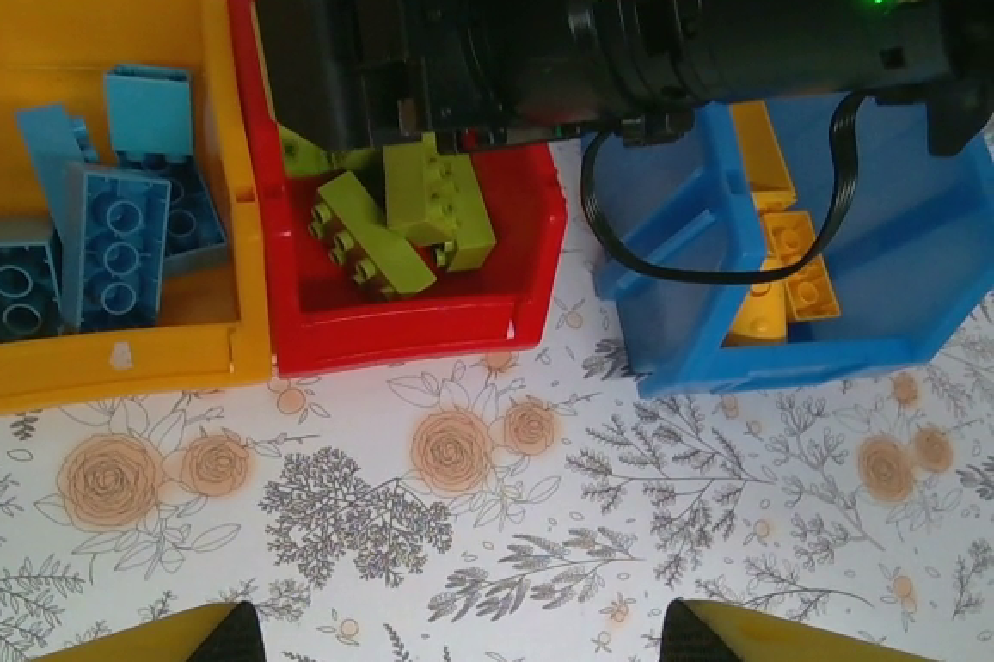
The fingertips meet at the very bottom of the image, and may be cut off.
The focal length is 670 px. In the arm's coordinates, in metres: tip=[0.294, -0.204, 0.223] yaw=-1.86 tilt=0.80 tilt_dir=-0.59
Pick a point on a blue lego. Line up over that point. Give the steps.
Blue lego: pixel (9, 257)
Spot straight below the gripper: (318, 609)
Offset right in the image: about -0.127 m
Offset up in the image: about 0.130 m
Image right, in the arm's axes = (cos(yaw), sin(yaw)) = (cos(-1.86), sin(-1.86)) = (-0.285, -0.958)
Image up, in the arm's axes = (-sin(yaw), cos(yaw)) = (0.958, -0.285)
Move = offset right * image right + offset up * image up = -0.127 * (-0.285, -0.958) + 0.130 * (0.958, -0.285) = (0.161, 0.085) m
Target = tip + move = (0.294, -0.204) + (0.161, 0.085) = (0.455, -0.119) m
Length of the move = sqrt(0.161^2 + 0.085^2) = 0.182 m
Lined up before moving (within 0.02 m)? 0.182 >= 0.02, so no
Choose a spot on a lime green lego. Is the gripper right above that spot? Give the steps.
Lime green lego: pixel (377, 257)
Spot straight below the gripper: (318, 609)
Offset right in the image: about 0.016 m
Offset up in the image: about 0.148 m
Image right, in the arm's axes = (cos(yaw), sin(yaw)) = (cos(-1.86), sin(-1.86)) = (-0.285, -0.958)
Image up, in the arm's axes = (-sin(yaw), cos(yaw)) = (0.958, -0.285)
Move = offset right * image right + offset up * image up = 0.016 * (-0.285, -0.958) + 0.148 * (0.958, -0.285) = (0.137, -0.058) m
Target = tip + move = (0.294, -0.204) + (0.137, -0.058) = (0.431, -0.262) m
Length of the move = sqrt(0.137^2 + (-0.058)^2) = 0.149 m
Lined up (within 0.02 m)? 0.149 >= 0.02, so no
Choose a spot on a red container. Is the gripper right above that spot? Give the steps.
Red container: pixel (487, 310)
Spot straight below the gripper: (318, 609)
Offset right in the image: about 0.063 m
Offset up in the image: about 0.124 m
Image right, in the arm's axes = (cos(yaw), sin(yaw)) = (cos(-1.86), sin(-1.86)) = (-0.285, -0.958)
Image up, in the arm's axes = (-sin(yaw), cos(yaw)) = (0.958, -0.285)
Move = offset right * image right + offset up * image up = 0.063 * (-0.285, -0.958) + 0.124 * (0.958, -0.285) = (0.101, -0.096) m
Target = tip + move = (0.294, -0.204) + (0.101, -0.096) = (0.395, -0.300) m
Length of the move = sqrt(0.101^2 + (-0.096)^2) = 0.139 m
Lined up (within 0.02 m)? 0.139 >= 0.02, so no
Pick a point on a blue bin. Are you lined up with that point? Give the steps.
Blue bin: pixel (912, 257)
Spot straight below the gripper: (318, 609)
Offset right in the image: about 0.281 m
Offset up in the image: about 0.165 m
Image right, in the arm's axes = (cos(yaw), sin(yaw)) = (cos(-1.86), sin(-1.86)) = (-0.285, -0.958)
Image up, in the arm's axes = (-sin(yaw), cos(yaw)) = (0.958, -0.285)
Move = offset right * image right + offset up * image up = 0.281 * (-0.285, -0.958) + 0.165 * (0.958, -0.285) = (0.078, -0.316) m
Target = tip + move = (0.294, -0.204) + (0.078, -0.316) = (0.372, -0.520) m
Length of the move = sqrt(0.078^2 + (-0.316)^2) = 0.325 m
Lined up (within 0.02 m)? 0.325 >= 0.02, so no
